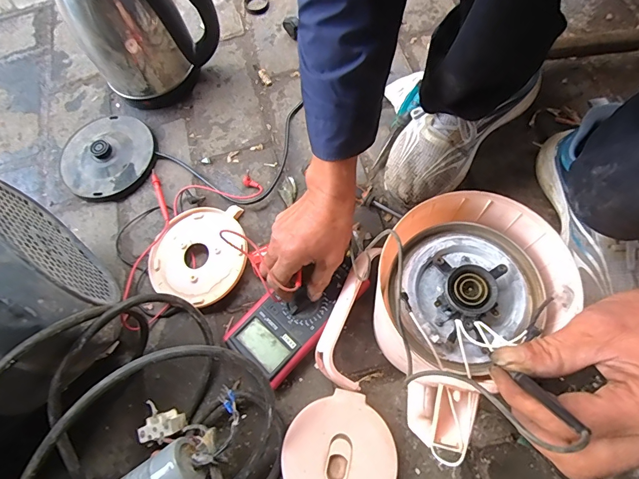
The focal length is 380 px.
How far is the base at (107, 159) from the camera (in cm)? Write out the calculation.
Edge pixels: (60, 159), (154, 158)
True size ≈ 14.9 cm
Size in the image = √((154 - 60)² + (159 - 158)²) = 94 px
Distance from the camera = focal length × true size / size in the image = 380 × 14.9 / 94 = 60.2 cm
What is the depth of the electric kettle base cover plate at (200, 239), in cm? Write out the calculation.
Edge pixels: (198, 207), (198, 308)
True size ≈ 14.0 cm
Size in the image = 308 - 207 = 101 px
Distance from the camera = focal length × true size / size in the image = 380 × 14.0 / 101 = 52.7 cm
